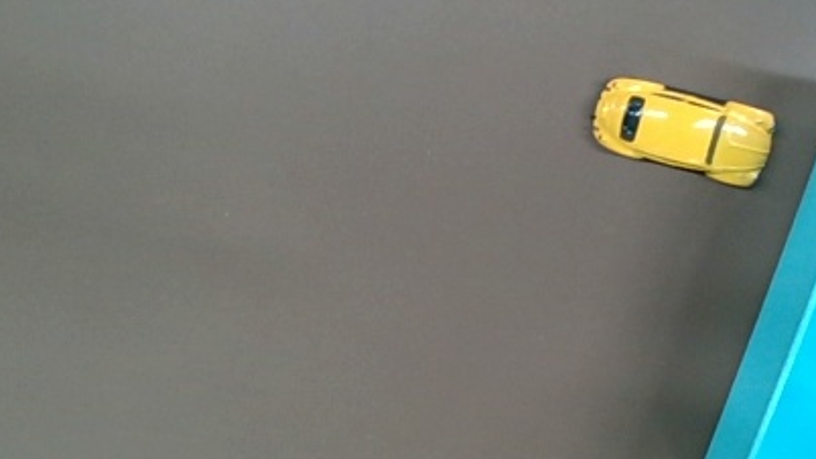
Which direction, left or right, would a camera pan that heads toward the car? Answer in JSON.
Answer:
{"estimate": "right"}
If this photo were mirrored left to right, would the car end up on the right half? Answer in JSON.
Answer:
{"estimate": "no"}
